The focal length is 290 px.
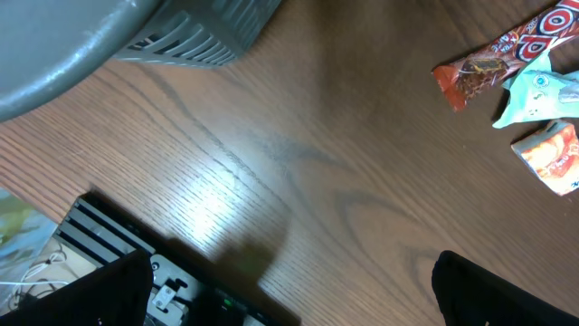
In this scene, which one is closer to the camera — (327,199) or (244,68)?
(244,68)

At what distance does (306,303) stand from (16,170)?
14.93 inches

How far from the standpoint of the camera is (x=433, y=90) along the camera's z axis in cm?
32.0

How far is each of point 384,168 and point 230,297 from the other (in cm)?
23.1

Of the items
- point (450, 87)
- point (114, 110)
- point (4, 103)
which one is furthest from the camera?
point (114, 110)

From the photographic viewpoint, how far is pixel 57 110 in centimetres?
32.8

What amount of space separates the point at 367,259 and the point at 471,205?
137 millimetres

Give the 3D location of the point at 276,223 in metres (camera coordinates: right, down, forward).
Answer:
(-0.018, 0.070, 0.347)

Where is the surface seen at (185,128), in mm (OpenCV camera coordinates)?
(-120, -40, 330)

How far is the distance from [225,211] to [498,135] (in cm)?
32.3

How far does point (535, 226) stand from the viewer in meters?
0.345

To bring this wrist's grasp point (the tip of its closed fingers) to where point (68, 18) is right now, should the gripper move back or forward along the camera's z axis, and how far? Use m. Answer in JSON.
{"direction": "back", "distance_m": 0.019}

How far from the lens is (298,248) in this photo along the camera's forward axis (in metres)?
0.352

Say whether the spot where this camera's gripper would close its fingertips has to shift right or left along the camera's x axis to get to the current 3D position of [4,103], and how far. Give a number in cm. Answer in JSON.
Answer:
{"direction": "left", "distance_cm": 8.1}

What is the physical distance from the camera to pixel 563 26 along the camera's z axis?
0.285 m

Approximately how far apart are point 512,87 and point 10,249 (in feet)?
1.965

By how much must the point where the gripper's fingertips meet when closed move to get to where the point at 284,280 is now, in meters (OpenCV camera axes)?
(-0.008, 0.109, 0.264)

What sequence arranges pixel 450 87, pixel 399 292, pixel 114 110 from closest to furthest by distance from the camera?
pixel 450 87 < pixel 114 110 < pixel 399 292

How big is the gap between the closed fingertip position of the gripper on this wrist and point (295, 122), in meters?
0.245

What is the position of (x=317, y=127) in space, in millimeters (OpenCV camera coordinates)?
(28, -40, 328)

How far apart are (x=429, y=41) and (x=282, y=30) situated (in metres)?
0.157

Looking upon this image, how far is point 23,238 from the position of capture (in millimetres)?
353

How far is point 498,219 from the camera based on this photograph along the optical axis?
1.128 feet

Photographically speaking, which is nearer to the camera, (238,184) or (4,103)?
(4,103)

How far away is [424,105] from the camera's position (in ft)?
1.060

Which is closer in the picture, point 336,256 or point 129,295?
point 129,295

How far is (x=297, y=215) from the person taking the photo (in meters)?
0.345
